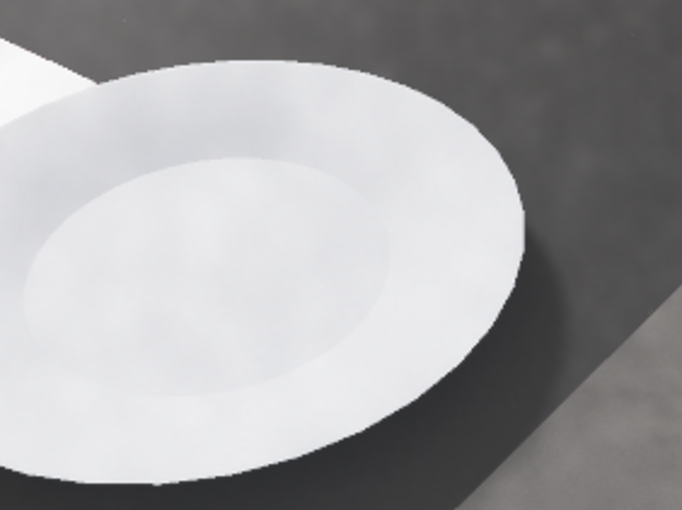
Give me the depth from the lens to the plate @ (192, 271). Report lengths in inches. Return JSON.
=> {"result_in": 17.8}
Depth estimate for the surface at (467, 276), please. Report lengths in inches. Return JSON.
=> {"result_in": 16.5}
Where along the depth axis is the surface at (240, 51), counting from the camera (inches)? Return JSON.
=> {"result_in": 22.5}
